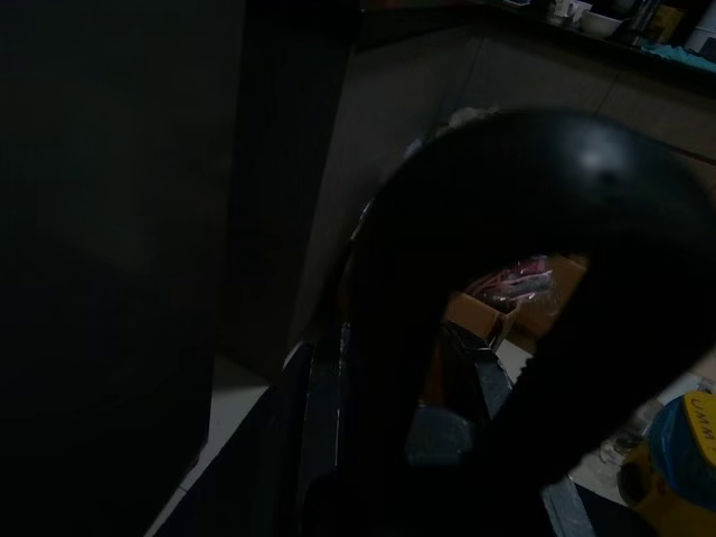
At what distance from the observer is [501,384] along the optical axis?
8.5 cm

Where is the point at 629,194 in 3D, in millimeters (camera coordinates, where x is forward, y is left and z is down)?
(43, -25, -7)

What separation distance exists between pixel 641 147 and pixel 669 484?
111.9 centimetres

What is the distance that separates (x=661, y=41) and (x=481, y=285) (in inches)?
49.10

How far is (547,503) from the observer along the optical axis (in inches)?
2.56

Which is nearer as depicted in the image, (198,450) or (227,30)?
(227,30)

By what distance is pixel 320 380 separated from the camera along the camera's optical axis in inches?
3.04

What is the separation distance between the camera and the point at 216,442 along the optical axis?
2.907 ft

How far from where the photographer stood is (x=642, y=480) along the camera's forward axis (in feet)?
3.214

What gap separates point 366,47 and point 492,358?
637mm

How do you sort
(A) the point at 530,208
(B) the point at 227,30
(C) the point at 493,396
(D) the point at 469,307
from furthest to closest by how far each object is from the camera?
(D) the point at 469,307, (B) the point at 227,30, (C) the point at 493,396, (A) the point at 530,208

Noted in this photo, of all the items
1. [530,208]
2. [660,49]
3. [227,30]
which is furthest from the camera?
[660,49]

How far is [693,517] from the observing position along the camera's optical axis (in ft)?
2.913

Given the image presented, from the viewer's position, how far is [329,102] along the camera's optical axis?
0.651m

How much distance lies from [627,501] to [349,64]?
1048 millimetres

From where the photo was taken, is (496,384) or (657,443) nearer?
(496,384)

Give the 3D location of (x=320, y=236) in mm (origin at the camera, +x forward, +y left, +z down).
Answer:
(835, 72, -56)

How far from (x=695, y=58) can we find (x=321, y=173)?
1385 millimetres

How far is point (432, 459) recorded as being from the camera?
74 mm

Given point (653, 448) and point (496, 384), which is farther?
point (653, 448)

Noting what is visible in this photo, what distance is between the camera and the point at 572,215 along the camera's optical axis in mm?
43

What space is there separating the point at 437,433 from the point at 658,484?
111.2 centimetres

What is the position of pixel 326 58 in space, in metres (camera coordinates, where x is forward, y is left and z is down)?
(0.619, 0.046, -0.282)
